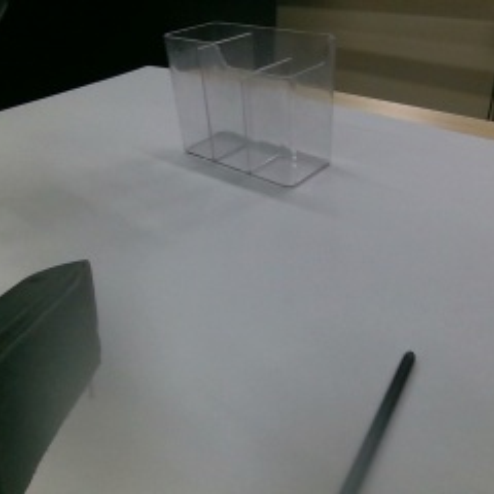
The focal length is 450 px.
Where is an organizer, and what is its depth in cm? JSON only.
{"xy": [237, 130], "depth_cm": 34.6}
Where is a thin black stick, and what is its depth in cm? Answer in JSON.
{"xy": [361, 466], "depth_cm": 16.7}
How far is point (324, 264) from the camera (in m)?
0.268
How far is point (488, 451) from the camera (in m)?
0.169
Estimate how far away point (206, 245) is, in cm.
28.8
